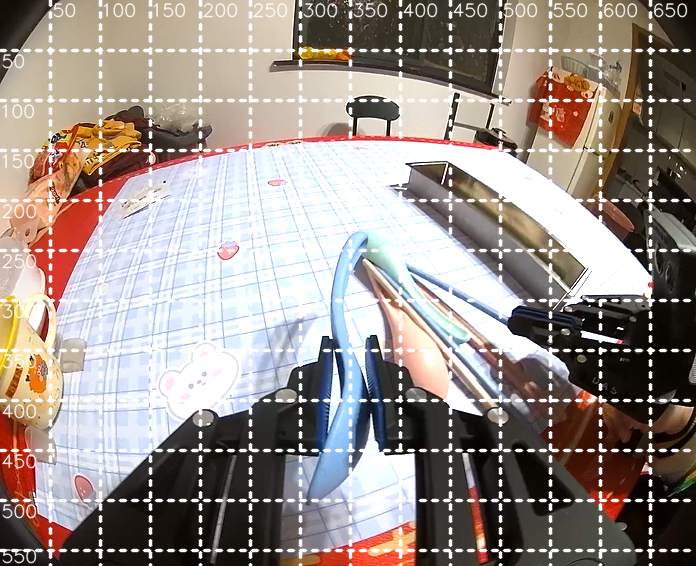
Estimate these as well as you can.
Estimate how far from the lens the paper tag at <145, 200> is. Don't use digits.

Thirty-two centimetres

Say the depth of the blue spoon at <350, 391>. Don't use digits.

Nine centimetres

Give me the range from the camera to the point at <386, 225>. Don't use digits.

Thirty-one centimetres

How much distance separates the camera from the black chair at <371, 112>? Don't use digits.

One hundred four centimetres

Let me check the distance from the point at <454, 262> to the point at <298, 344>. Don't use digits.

Nineteen centimetres

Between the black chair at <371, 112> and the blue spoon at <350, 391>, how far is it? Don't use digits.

One hundred twenty-five centimetres

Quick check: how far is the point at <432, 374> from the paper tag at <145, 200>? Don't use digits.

Forty-five centimetres

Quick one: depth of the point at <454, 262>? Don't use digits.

Twenty-eight centimetres

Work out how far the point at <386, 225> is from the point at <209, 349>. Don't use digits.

Twenty-three centimetres

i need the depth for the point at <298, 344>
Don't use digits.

Nineteen centimetres

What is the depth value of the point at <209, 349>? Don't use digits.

Eighteen centimetres

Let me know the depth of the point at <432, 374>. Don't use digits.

Seventeen centimetres

